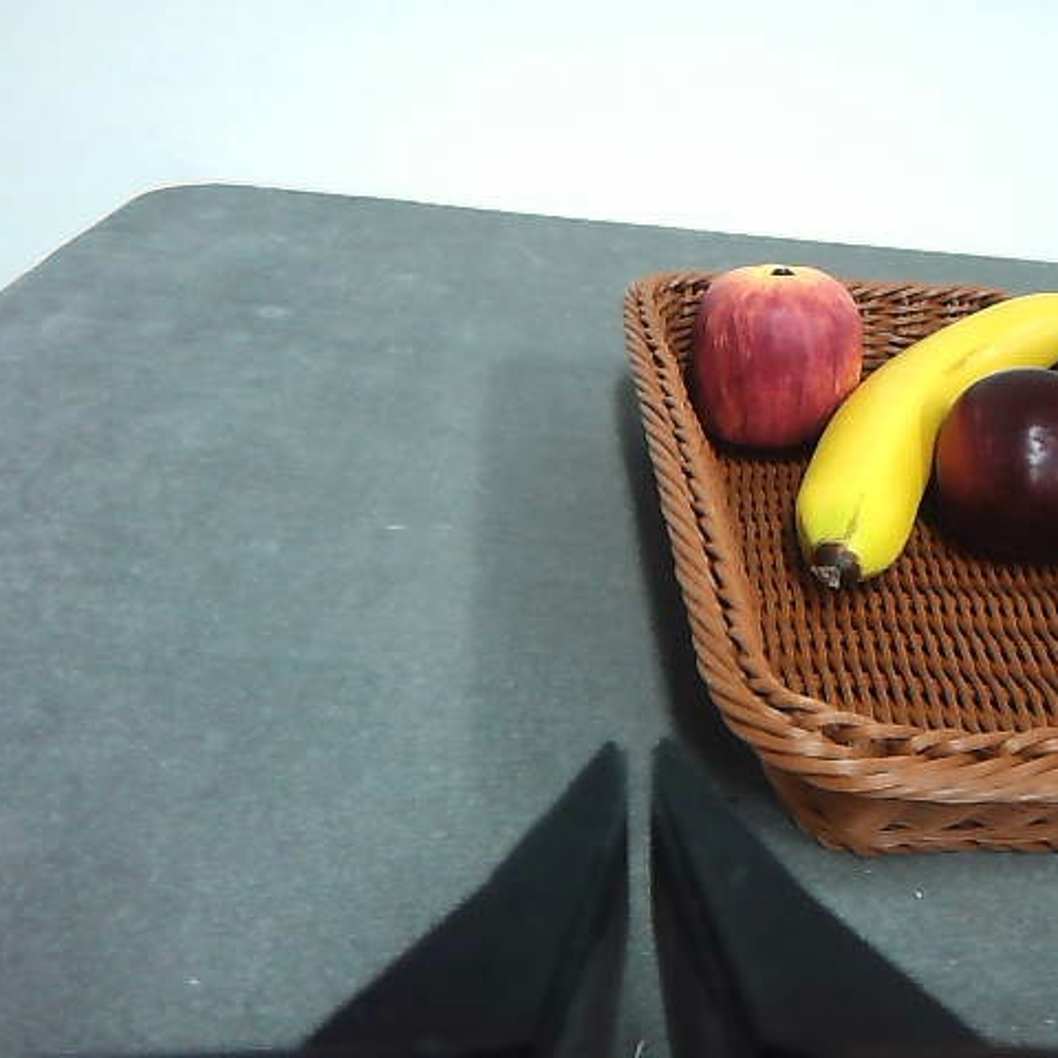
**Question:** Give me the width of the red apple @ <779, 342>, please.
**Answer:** It measures about 6.5cm.

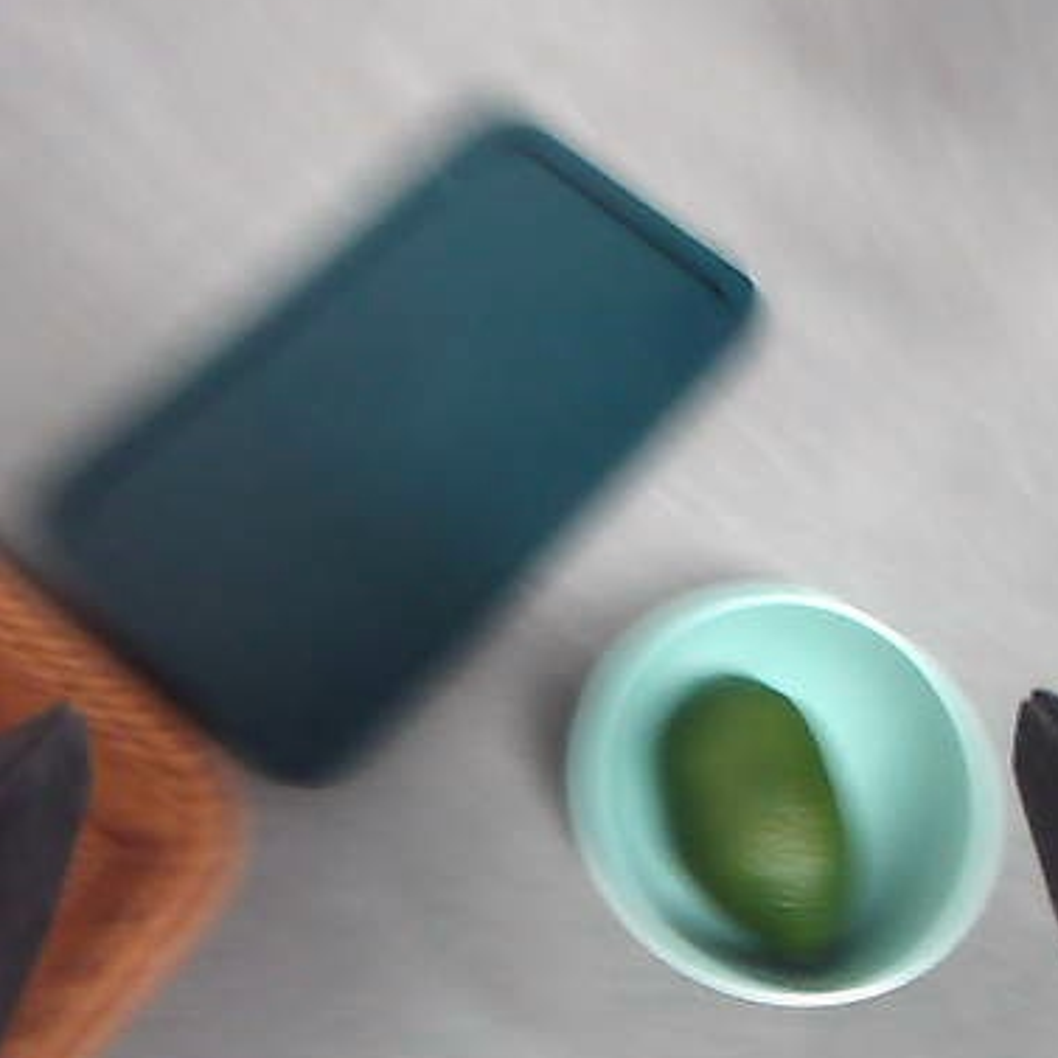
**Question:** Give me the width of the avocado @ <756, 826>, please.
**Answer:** It measures about 5.0cm.

